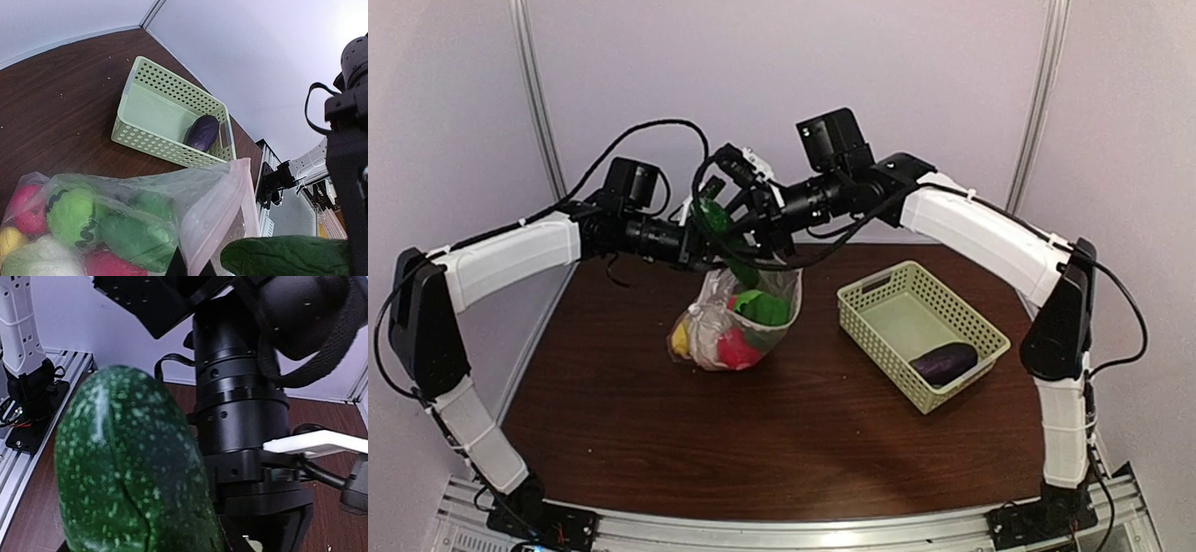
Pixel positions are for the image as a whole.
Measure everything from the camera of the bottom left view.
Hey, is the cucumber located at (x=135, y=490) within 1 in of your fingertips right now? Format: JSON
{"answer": false}

